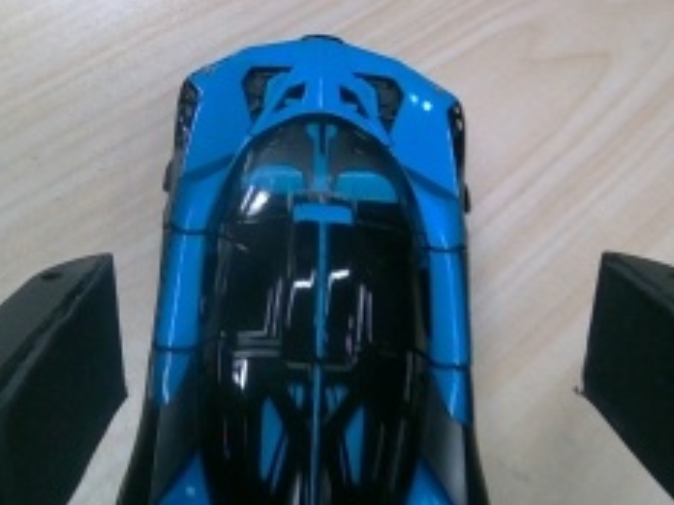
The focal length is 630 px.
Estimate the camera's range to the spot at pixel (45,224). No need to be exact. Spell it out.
Fifteen centimetres.
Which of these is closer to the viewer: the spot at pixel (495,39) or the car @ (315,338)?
The car @ (315,338).
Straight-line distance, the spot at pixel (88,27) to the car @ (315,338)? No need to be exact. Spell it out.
Twelve centimetres.
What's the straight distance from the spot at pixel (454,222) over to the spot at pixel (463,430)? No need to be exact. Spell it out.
Four centimetres.
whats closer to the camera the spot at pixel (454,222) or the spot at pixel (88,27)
The spot at pixel (454,222).
